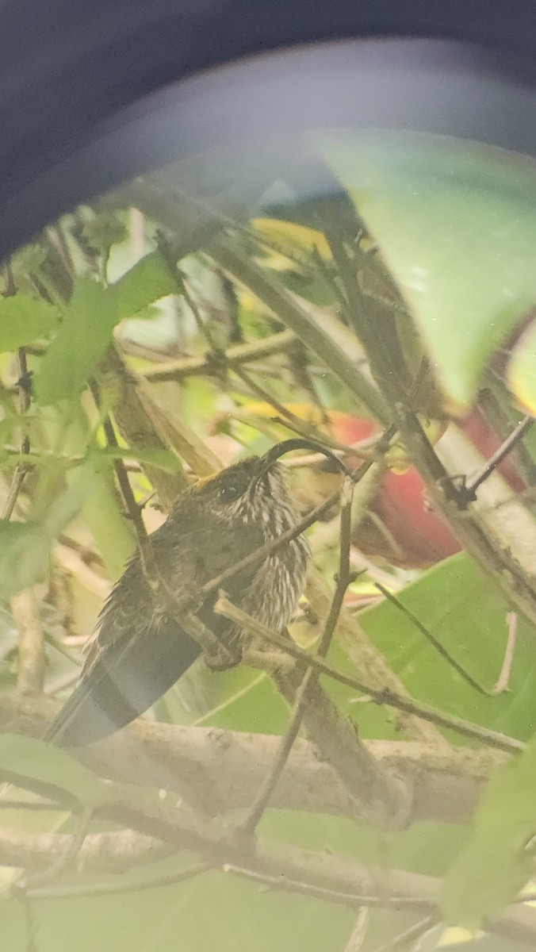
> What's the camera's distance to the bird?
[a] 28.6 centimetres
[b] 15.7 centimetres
[a] 28.6 centimetres
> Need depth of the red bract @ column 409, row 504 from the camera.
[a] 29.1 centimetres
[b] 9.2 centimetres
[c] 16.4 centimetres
[a] 29.1 centimetres
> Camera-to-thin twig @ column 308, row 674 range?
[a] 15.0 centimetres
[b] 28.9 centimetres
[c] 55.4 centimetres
[b] 28.9 centimetres
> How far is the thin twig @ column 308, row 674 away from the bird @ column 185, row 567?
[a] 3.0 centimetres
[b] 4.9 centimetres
[b] 4.9 centimetres
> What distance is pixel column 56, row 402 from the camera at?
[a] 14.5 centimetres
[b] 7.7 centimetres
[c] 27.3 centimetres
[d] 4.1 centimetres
[c] 27.3 centimetres
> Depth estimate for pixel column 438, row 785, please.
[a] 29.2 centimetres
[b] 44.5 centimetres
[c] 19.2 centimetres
[a] 29.2 centimetres
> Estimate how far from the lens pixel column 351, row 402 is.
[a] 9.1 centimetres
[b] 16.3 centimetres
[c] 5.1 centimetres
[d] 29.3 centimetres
[d] 29.3 centimetres
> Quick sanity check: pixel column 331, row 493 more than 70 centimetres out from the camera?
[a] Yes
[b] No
[b] No
